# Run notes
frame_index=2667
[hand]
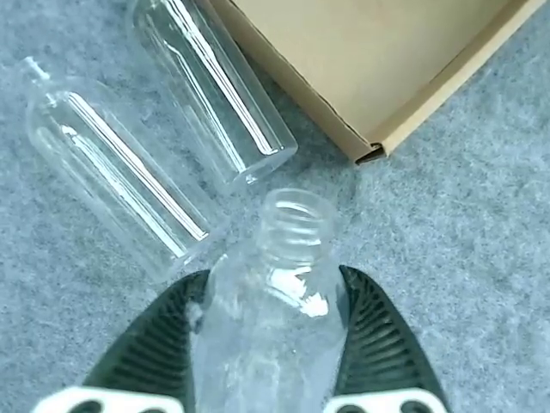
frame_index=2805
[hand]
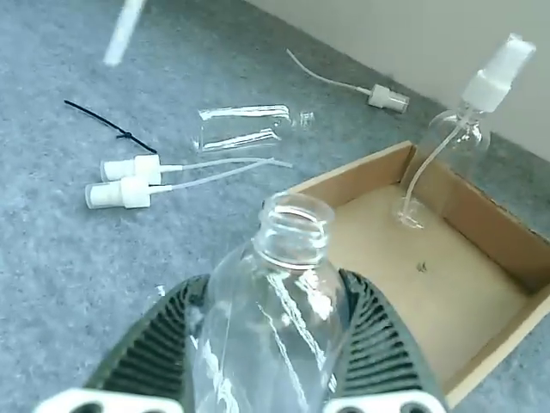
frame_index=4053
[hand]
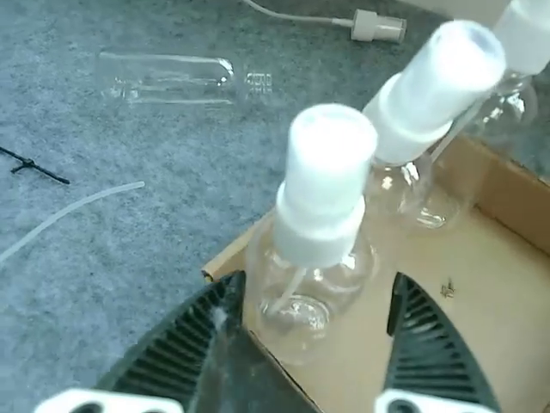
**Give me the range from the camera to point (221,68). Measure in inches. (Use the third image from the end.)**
6.6 inches

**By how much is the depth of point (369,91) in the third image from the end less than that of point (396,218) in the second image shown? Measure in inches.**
4.6 inches

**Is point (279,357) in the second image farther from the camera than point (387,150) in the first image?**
no

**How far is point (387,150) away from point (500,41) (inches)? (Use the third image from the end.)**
2.7 inches

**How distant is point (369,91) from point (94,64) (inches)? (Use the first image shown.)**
5.4 inches

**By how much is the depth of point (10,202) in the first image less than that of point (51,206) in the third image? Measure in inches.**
1.8 inches

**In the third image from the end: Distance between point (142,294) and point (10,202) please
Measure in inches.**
3.0 inches

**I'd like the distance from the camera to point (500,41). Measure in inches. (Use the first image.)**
6.4 inches

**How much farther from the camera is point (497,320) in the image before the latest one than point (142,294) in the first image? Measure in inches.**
2.9 inches

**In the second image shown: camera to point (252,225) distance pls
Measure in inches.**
11.4 inches

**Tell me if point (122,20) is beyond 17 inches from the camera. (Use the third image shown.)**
no

